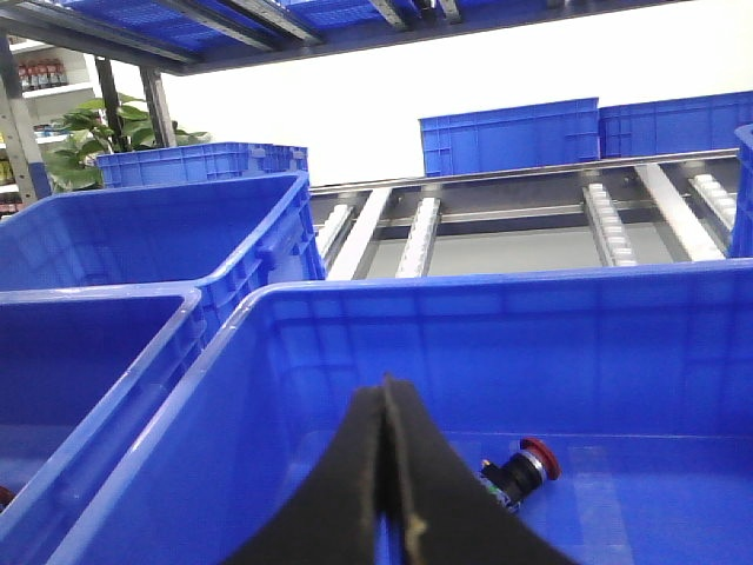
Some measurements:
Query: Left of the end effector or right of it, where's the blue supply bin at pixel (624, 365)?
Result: Right!
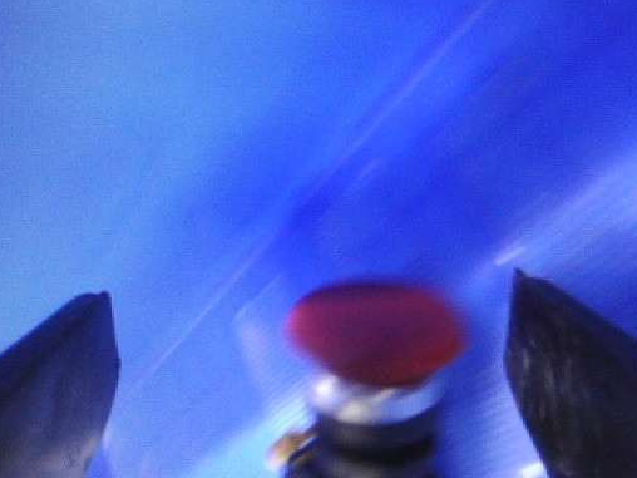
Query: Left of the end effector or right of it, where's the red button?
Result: Right!
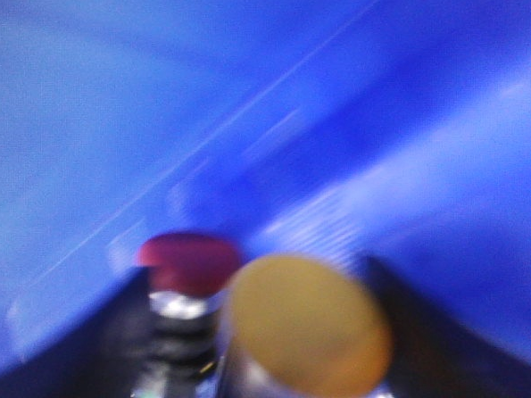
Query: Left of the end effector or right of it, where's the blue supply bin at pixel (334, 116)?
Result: Right!
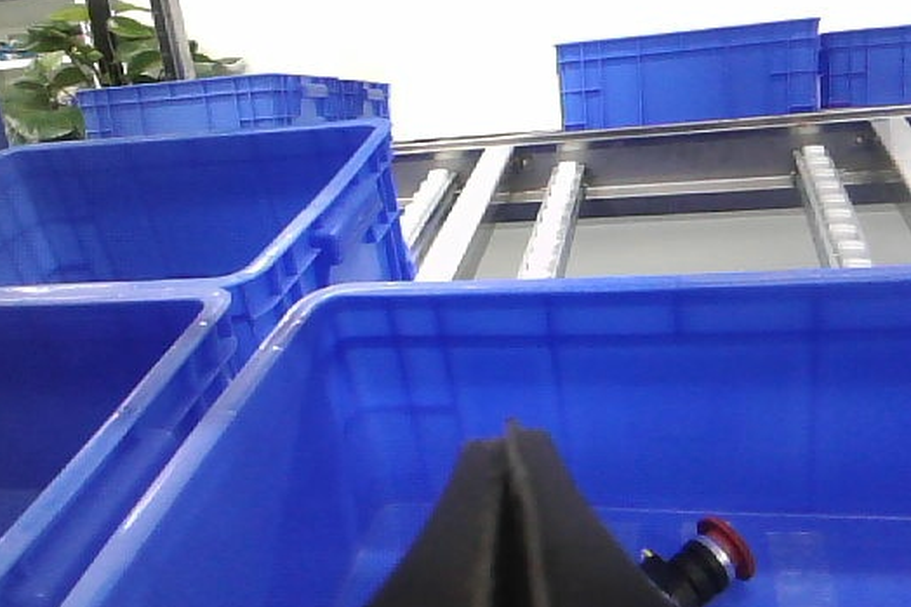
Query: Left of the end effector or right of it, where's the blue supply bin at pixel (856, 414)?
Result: Right!
